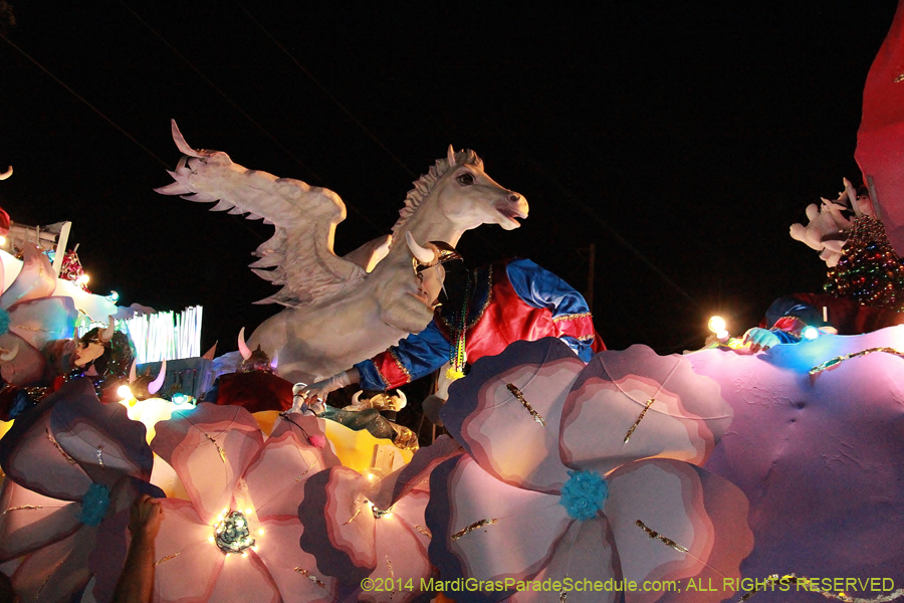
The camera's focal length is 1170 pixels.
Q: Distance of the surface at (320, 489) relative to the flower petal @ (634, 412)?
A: approx. 1.13 m
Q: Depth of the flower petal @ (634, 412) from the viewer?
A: approx. 3.69 m
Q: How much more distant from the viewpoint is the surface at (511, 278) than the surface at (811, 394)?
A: approx. 1.58 m
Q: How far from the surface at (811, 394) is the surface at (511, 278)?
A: approx. 1.84 m
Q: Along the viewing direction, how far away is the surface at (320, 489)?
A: approx. 4.04 m
